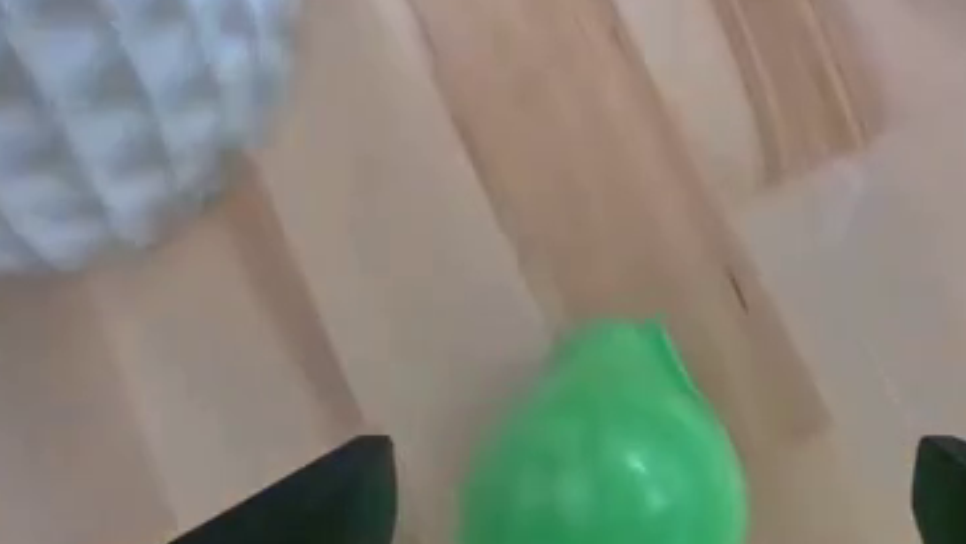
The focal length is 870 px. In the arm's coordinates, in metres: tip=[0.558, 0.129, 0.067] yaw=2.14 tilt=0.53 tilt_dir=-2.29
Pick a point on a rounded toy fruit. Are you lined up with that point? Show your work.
Rounded toy fruit: pixel (603, 524)
Going straight down, the gripper lands at: (694, 471)
Error right in the picture ≈ -0.013 m
Error up in the picture ≈ -0.008 m
Picture right, in the arm's axes = (cos(yaw), sin(yaw)) = (cos(2.14), sin(2.14)) = (-0.539, 0.842)
Picture up, in the arm's axes = (-sin(yaw), cos(yaw)) = (-0.842, -0.539)
Move = error right × picture right + error up × picture up = -0.013 × (-0.539, 0.842) + (-0.008) × (-0.842, -0.539) = (0.014, -0.007) m
Target = tip + move = (0.558, 0.129) + (0.014, -0.007) = (0.572, 0.122) m
Distance to move = √(0.014² + (-0.007)²) = 0.016 m
Lined up (within 0.02 m)? 0.016 < 0.02, so yes
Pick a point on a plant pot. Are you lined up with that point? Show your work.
Plant pot: pixel (6, 35)
Going straight down, the gripper lands at: (694, 471)
Error right in the picture ≈ -0.097 m
Error up in the picture ≈ 0.062 m
Picture right, in the arm's axes = (cos(yaw), sin(yaw)) = (cos(2.14), sin(2.14)) = (-0.539, 0.842)
Picture up, in the arm's axes = (-sin(yaw), cos(yaw)) = (-0.842, -0.539)
Move = error right × picture right + error up × picture up = -0.097 × (-0.539, 0.842) + 0.062 × (-0.842, -0.539) = (0.000, -0.115) m
Target = tip + move = (0.558, 0.129) + (0.000, -0.115) = (0.558, 0.014) m
Distance to move = √(0.000² + (-0.115)²) = 0.115 m
Lined up (within 0.02 m)? 0.115 ≥ 0.02, so no
